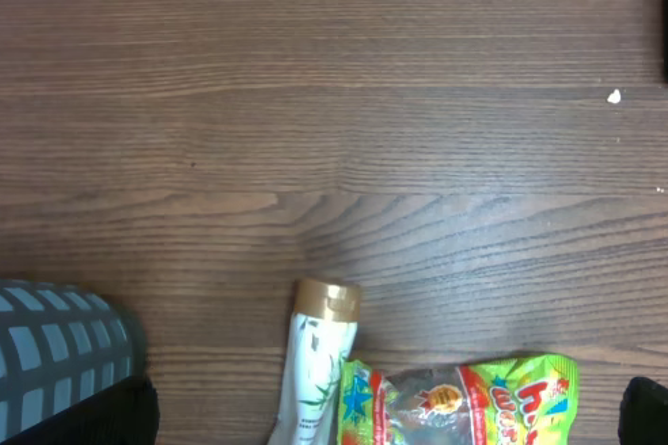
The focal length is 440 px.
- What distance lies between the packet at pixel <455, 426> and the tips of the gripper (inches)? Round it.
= 9
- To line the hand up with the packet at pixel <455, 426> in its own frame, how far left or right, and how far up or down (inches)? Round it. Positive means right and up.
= (2, -7)
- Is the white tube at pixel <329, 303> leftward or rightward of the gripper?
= left
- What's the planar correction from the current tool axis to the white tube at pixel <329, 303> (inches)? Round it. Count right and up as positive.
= (-1, -4)
